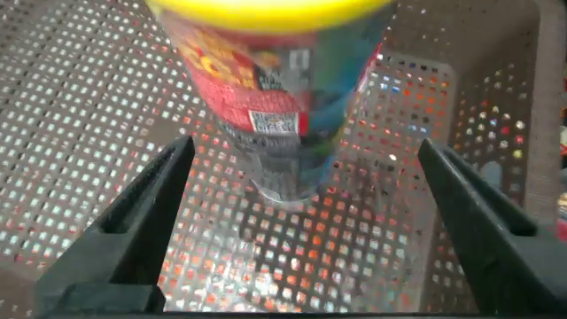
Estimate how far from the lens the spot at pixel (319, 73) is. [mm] 61 mm.
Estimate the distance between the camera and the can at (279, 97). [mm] 68 mm.
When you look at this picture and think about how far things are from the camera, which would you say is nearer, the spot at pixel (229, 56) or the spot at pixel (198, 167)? The spot at pixel (229, 56).
